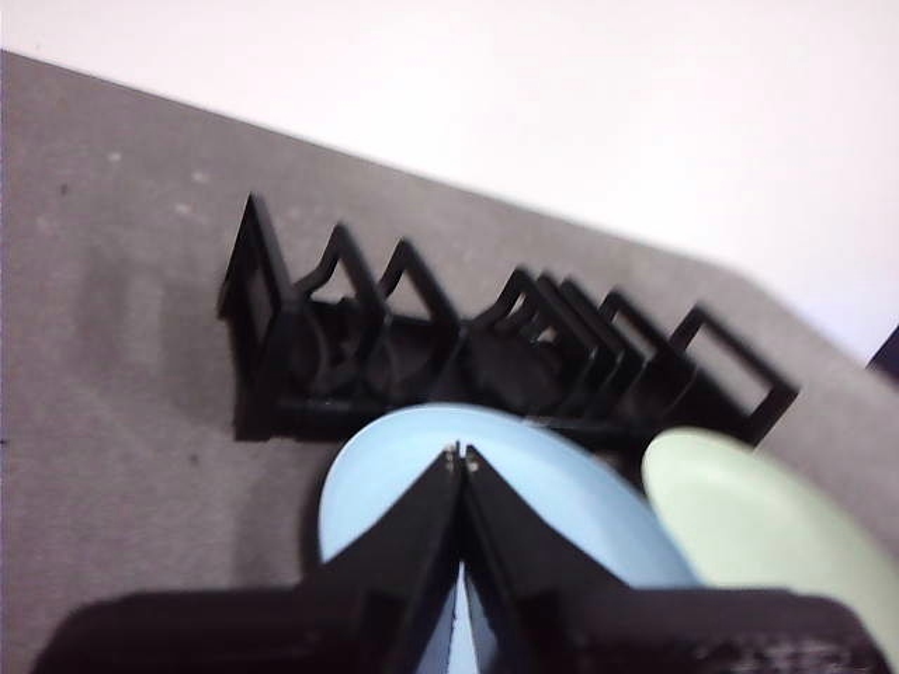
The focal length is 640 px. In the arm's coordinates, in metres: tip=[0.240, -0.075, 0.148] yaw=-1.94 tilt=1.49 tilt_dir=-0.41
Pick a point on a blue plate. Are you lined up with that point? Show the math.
Blue plate: pixel (562, 485)
Where the gripper would land if lowered straight down: below the picture
Offset right in the picture ~ 0.120 m
Offset up in the picture ~ 0.190 m
Picture right, in the arm's axes = (cos(yaw), sin(yaw)) = (cos(-1.94), sin(-1.94)) = (-0.361, -0.933)
Picture up, in the arm's axes = (-sin(yaw), cos(yaw)) = (0.933, -0.361)
Move = offset right * picture right + offset up * picture up = 0.120 * (-0.361, -0.933) + 0.190 * (0.933, -0.361) = (0.134, -0.181) m
Goal = tip + move = (0.240, -0.075) + (0.134, -0.181) = (0.374, -0.256) m
Length of the move = sqrt(0.134**2 + (-0.181)**2) = 0.225 m
Lined up (within 0.02 m)? 0.225 >= 0.02, so no
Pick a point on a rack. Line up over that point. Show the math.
Rack: pixel (478, 353)
Where the gripper would land if lowered straight down: below the picture
Offset right in the picture ~ 0.060 m
Offset up in the picture ~ 0.283 m
Picture right, in the arm's axes = (cos(yaw), sin(yaw)) = (cos(-1.94), sin(-1.94)) = (-0.361, -0.933)
Picture up, in the arm's axes = (-sin(yaw), cos(yaw)) = (0.933, -0.361)
Move = offset right * picture right + offset up * picture up = 0.060 * (-0.361, -0.933) + 0.283 * (0.933, -0.361) = (0.242, -0.158) m
Goal = tip + move = (0.240, -0.075) + (0.242, -0.158) = (0.482, -0.233) m
Length of the move = sqrt(0.242**2 + (-0.158)**2) = 0.289 m
Lined up before moving (within 0.02 m)? 0.289 >= 0.02, so no
